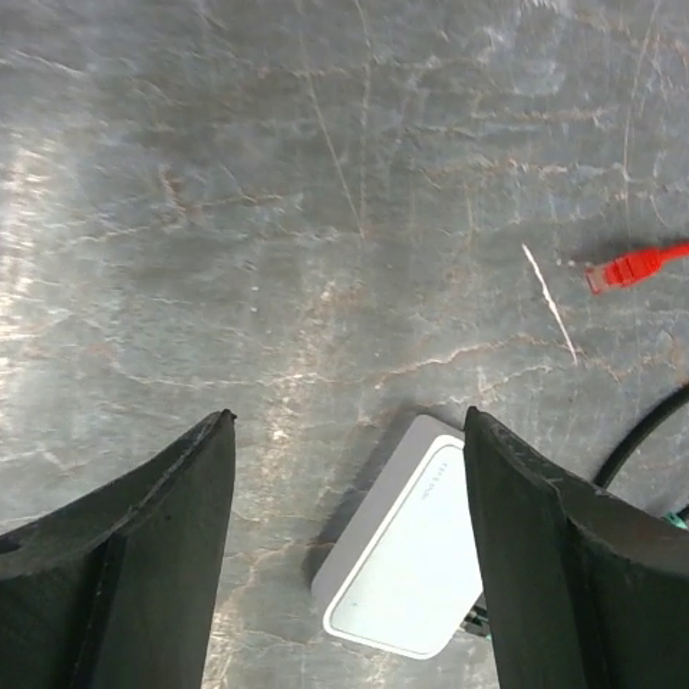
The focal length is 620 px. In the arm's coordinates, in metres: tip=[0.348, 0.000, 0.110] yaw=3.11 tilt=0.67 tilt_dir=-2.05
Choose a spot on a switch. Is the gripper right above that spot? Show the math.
Switch: pixel (408, 546)
Going straight down, the gripper lands at: (267, 323)
Gap right in the image ≈ 0.054 m
Gap up in the image ≈ -0.100 m
Image right, in the arm's axes = (cos(yaw), sin(yaw)) = (cos(3.11), sin(3.11)) = (-1.000, 0.032)
Image up, in the arm's axes = (-sin(yaw), cos(yaw)) = (-0.032, -1.000)
Move = gap right × image right + gap up × image up = 0.054 × (-1.000, 0.032) + (-0.100) × (-0.032, -1.000) = (-0.051, 0.102) m
New position = tip + move = (0.348, 0.000) + (-0.051, 0.102) = (0.297, 0.102) m
Distance to move = √((-0.051)² + 0.102²) = 0.114 m
Lined up (within 0.02 m)? 0.114 ≥ 0.02, so no
